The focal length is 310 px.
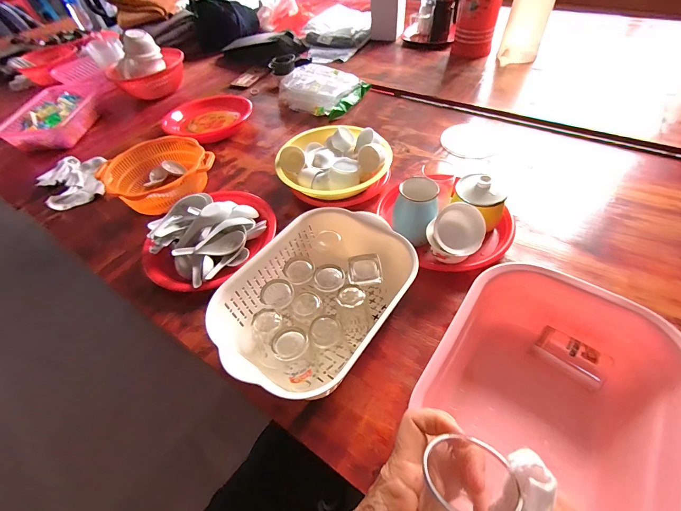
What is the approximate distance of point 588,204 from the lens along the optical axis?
2.079ft

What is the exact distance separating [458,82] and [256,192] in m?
0.705

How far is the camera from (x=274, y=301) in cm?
49.0

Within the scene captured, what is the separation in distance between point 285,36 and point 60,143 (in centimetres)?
81.8

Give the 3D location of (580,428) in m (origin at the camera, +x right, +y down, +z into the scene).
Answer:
(0.298, 0.214, 0.391)

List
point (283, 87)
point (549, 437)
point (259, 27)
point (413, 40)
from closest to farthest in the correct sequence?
point (549, 437) → point (283, 87) → point (413, 40) → point (259, 27)

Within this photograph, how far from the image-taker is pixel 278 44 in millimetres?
1067

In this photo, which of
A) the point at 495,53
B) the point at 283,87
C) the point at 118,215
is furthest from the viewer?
the point at 495,53

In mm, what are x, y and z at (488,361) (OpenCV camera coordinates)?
(211, 150, 449)

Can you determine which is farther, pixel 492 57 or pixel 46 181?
pixel 492 57

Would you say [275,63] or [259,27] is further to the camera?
[259,27]

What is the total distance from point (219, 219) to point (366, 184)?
310 mm

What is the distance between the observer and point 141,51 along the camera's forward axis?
104.5 centimetres

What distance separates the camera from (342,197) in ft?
2.243

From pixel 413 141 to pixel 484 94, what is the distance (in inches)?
19.89

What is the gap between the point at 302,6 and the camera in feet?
4.783

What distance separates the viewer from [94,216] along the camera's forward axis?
782 mm

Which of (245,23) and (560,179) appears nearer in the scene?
(560,179)

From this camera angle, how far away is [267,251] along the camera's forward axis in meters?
0.497

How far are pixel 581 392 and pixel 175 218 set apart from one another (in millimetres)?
706

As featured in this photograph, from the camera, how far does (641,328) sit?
372 mm

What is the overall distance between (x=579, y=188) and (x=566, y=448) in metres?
0.534

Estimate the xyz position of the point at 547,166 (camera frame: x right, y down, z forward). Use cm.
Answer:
(48.0, -20.5, 72.9)
